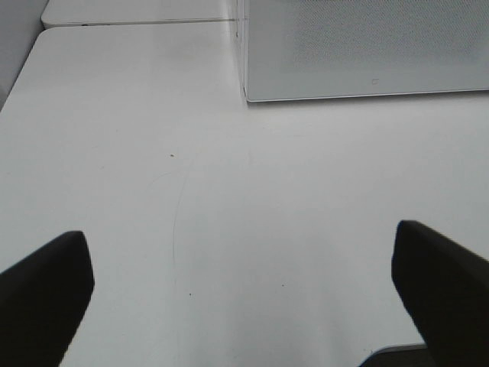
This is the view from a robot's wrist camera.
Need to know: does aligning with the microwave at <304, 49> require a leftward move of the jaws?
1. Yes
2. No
2.
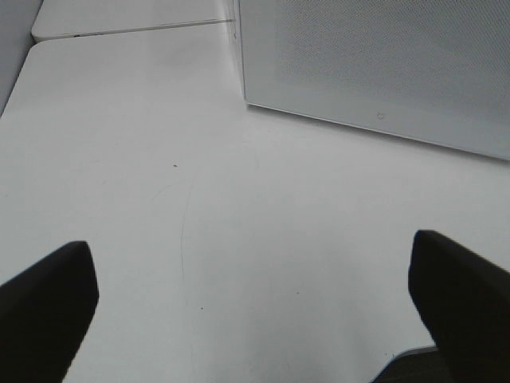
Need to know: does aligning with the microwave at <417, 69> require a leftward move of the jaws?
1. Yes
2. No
2.
